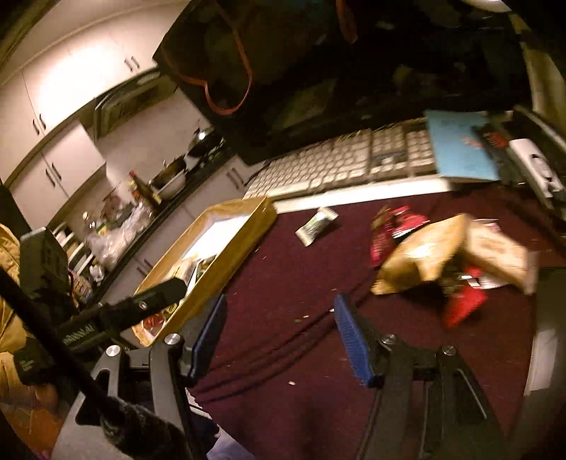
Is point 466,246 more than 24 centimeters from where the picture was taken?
no
